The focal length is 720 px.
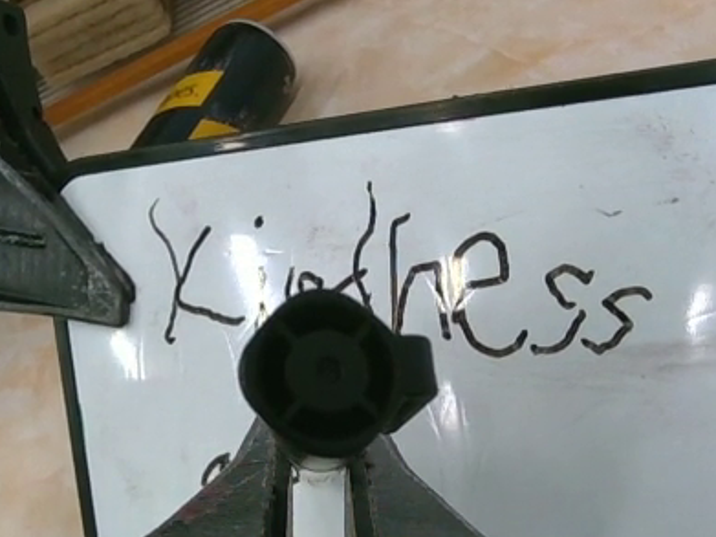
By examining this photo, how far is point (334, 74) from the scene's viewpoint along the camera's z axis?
460 mm

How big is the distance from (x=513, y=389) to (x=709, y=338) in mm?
48

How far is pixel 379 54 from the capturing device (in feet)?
1.495

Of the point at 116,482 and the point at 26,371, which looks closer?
the point at 116,482

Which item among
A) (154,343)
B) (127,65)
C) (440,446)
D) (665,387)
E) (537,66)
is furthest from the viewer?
(127,65)

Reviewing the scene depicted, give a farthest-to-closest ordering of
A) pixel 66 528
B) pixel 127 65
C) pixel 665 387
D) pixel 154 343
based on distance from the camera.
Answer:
pixel 127 65
pixel 66 528
pixel 154 343
pixel 665 387

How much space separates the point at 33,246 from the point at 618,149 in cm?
17.6

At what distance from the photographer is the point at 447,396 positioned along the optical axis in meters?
0.193

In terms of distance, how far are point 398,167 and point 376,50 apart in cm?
28.7

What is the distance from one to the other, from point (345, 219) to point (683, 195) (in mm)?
86

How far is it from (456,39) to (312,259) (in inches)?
10.98

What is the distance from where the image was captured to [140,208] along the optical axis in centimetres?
22.5

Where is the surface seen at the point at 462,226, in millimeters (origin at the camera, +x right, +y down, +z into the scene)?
(27, -11, 189)

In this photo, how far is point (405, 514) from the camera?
0.090 meters

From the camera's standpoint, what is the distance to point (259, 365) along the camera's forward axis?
0.083 meters

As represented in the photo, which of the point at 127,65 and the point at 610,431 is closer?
the point at 610,431

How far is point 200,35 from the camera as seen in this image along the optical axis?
494mm

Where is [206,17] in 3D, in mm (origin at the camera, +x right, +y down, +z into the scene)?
(-108, -178, 520)

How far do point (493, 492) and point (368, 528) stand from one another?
113mm

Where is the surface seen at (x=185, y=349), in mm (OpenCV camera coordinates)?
(-54, 25, 223)

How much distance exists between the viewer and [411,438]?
0.646ft

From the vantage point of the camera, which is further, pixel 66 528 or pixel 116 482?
pixel 66 528

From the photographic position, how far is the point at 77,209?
23.4cm
